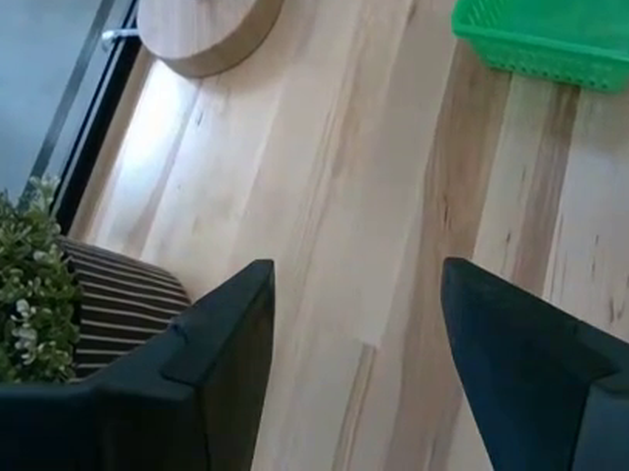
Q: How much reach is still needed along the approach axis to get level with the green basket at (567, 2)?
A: about 0.280 meters
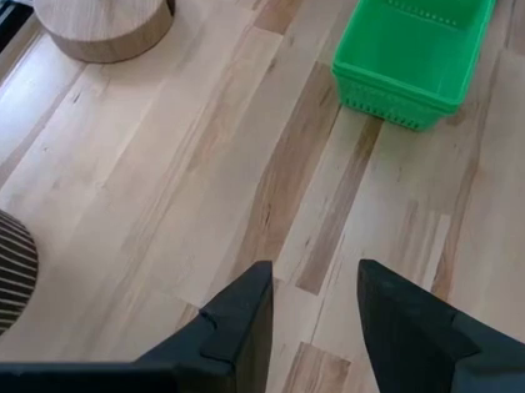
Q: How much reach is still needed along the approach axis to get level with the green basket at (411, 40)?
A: about 0.377 meters
